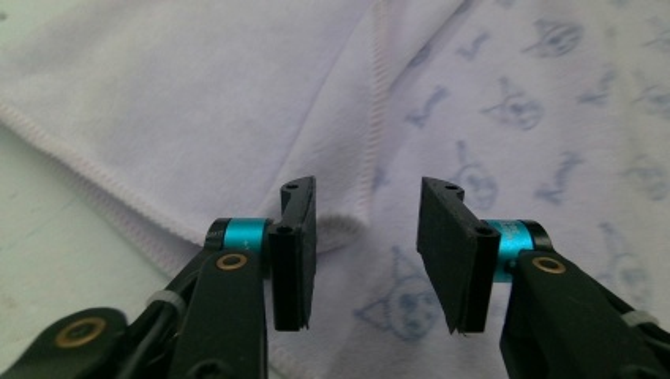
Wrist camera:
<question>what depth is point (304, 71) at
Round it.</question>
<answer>16 centimeters</answer>
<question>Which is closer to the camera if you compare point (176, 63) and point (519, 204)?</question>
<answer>Point (519, 204)</answer>
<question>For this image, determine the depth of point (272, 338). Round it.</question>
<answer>10 centimeters</answer>
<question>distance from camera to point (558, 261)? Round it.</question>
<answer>7 centimeters</answer>
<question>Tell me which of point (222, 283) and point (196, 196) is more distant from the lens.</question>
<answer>Point (196, 196)</answer>
